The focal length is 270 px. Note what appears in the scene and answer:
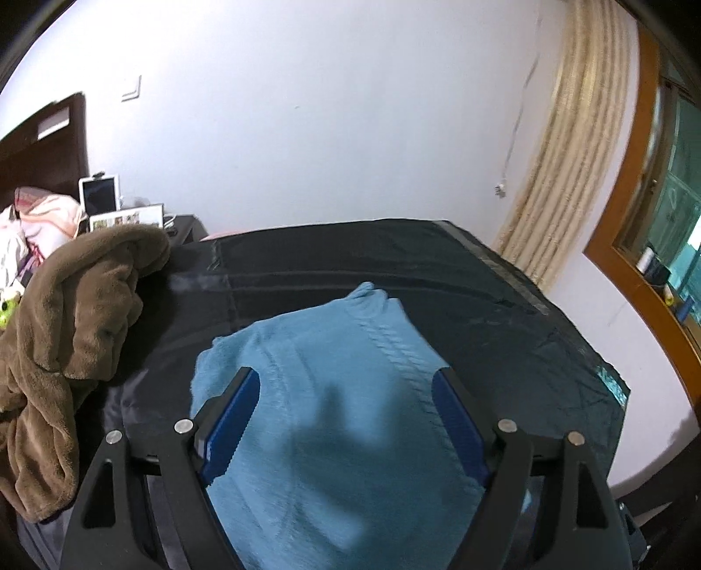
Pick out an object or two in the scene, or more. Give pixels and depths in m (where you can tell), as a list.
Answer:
- dark headboard (40, 149)
- beige curtain (565, 167)
- light blue knit sweater (351, 395): 0.193 m
- brown fleece blanket (79, 316)
- tablet (100, 195)

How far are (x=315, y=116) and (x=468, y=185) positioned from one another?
690mm

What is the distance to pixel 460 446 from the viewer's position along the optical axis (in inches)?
3.02

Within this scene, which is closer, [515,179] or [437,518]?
[437,518]

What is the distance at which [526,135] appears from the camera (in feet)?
2.765

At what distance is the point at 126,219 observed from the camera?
57.9cm

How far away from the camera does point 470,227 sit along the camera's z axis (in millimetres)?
1155

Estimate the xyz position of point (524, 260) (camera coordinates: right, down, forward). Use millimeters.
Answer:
(849, -177, 1066)

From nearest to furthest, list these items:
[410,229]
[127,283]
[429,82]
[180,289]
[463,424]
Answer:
[463,424]
[127,283]
[180,289]
[410,229]
[429,82]

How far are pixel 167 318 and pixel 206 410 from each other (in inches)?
10.69

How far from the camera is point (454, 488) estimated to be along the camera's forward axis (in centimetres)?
14.9

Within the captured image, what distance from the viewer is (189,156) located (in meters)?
0.739

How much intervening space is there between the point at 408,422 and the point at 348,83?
37.55 inches

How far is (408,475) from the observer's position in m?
0.155

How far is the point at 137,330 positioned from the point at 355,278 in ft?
1.053

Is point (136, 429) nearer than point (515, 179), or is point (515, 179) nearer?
point (136, 429)

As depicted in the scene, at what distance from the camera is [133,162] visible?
67.2 cm

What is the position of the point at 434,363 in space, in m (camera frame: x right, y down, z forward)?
(0.079, 0.058, 0.225)
